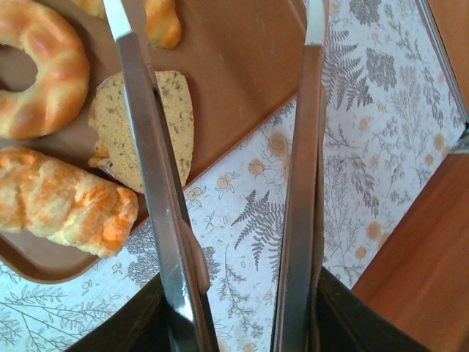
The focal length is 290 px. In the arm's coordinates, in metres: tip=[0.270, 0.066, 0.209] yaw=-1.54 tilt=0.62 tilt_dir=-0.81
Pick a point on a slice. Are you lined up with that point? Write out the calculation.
Slice: at (114, 157)
Going straight down, the gripper lands at: (241, 274)
Gap right in the picture ≈ -0.025 m
Gap up in the picture ≈ 0.042 m
Picture right, in the arm's axes = (cos(yaw), sin(yaw)) = (cos(-1.54), sin(-1.54)) = (0.031, -1.000)
Picture up, in the arm's axes = (-sin(yaw), cos(yaw)) = (1.000, 0.031)
Move = gap right · picture right + gap up · picture up = -0.025 · (0.031, -1.000) + 0.042 · (1.000, 0.031) = (0.041, 0.026) m
New position = tip + move = (0.270, 0.066) + (0.041, 0.026) = (0.311, 0.092) m
Distance to move = √(0.041² + 0.026²) = 0.049 m
Lined up (within 0.02 m)? 0.049 ≥ 0.02, so no
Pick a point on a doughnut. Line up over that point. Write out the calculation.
Doughnut: at (33, 113)
Going straight down, the gripper lands at: (241, 274)
Gap right in the picture ≈ -0.079 m
Gap up in the picture ≈ 0.074 m
Picture right, in the arm's axes = (cos(yaw), sin(yaw)) = (cos(-1.54), sin(-1.54)) = (0.031, -1.000)
Picture up, in the arm's axes = (-sin(yaw), cos(yaw)) = (1.000, 0.031)
Move = gap right · picture right + gap up · picture up = -0.079 · (0.031, -1.000) + 0.074 · (1.000, 0.031) = (0.072, 0.081) m
New position = tip + move = (0.270, 0.066) + (0.072, 0.081) = (0.342, 0.147) m
Distance to move = √(0.072² + 0.081²) = 0.108 m
Already lined up (within 0.02 m)? 0.108 ≥ 0.02, so no
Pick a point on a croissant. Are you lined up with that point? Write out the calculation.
Croissant: at (53, 199)
Going straight down, the gripper lands at: (241, 274)
Gap right in the picture ≈ -0.069 m
Gap up in the picture ≈ 0.012 m
Picture right, in the arm's axes = (cos(yaw), sin(yaw)) = (cos(-1.54), sin(-1.54)) = (0.031, -1.000)
Picture up, in the arm's axes = (-sin(yaw), cos(yaw)) = (1.000, 0.031)
Move = gap right · picture right + gap up · picture up = -0.069 · (0.031, -1.000) + 0.012 · (1.000, 0.031) = (0.010, 0.069) m
New position = tip + move = (0.270, 0.066) + (0.010, 0.069) = (0.280, 0.135) m
Distance to move = √(0.010² + 0.069²) = 0.070 m
Lined up (within 0.02 m)? 0.070 ≥ 0.02, so no
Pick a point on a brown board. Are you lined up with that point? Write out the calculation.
Brown board: at (238, 51)
Going straight down, the gripper lands at: (241, 274)
Gap right in the picture ≈ 0.102 m
Gap up in the picture ≈ 0.150 m
Picture right, in the arm's axes = (cos(yaw), sin(yaw)) = (cos(-1.54), sin(-1.54)) = (0.031, -1.000)
Picture up, in the arm's axes = (-sin(yaw), cos(yaw)) = (1.000, 0.031)
Move = gap right · picture right + gap up · picture up = 0.102 · (0.031, -1.000) + 0.150 · (1.000, 0.031) = (0.153, -0.097) m
New position = tip + move = (0.270, 0.066) + (0.153, -0.097) = (0.423, -0.031) m
Distance to move = √(0.153² + (-0.097)²) = 0.181 m
Lined up (within 0.02 m)? 0.181 ≥ 0.02, so no
